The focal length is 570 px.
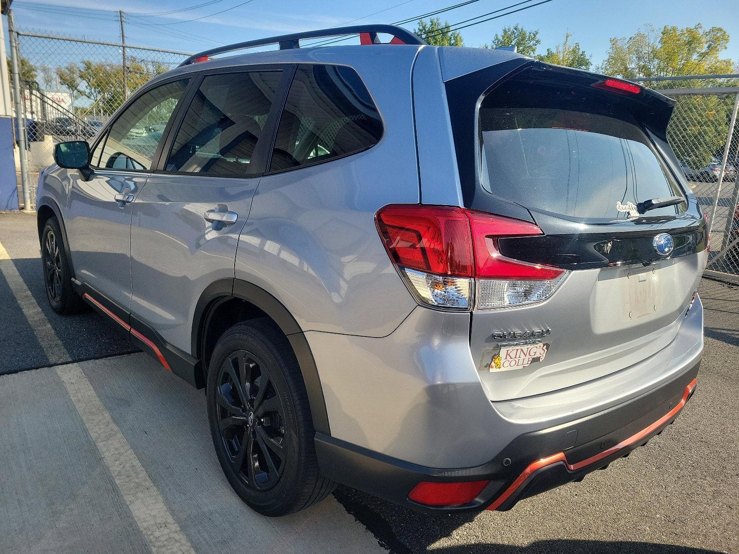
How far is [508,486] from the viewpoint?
5.81ft

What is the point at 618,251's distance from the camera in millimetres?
1886

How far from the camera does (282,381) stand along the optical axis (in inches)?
81.9

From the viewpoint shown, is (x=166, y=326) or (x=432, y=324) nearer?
(x=432, y=324)

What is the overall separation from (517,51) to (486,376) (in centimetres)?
121

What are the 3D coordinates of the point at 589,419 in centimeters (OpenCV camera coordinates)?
(72, 47, 187)

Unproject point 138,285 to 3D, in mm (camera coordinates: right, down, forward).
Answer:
(-1259, 47, 3111)

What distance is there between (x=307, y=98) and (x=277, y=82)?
0.25m

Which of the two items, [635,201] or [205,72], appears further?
[205,72]

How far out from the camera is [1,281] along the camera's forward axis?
5.58 metres

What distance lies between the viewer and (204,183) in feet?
8.41

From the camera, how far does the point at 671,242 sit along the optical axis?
6.88 ft

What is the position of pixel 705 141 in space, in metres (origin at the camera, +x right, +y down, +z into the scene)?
(4.56, -1.84, 7.77)

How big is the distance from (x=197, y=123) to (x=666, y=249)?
7.17 feet

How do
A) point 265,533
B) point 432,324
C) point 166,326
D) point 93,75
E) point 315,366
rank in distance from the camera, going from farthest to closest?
point 93,75, point 166,326, point 265,533, point 315,366, point 432,324

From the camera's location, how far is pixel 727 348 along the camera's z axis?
189 inches

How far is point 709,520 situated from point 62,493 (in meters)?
2.82

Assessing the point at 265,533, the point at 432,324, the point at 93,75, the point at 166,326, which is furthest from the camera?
the point at 93,75

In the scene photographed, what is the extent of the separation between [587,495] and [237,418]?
1642 mm

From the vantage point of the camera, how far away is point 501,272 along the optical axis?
1674 millimetres

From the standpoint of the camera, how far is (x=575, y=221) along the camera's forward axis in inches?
70.7

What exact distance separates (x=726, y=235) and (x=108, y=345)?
7664mm

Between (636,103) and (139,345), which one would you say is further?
(139,345)
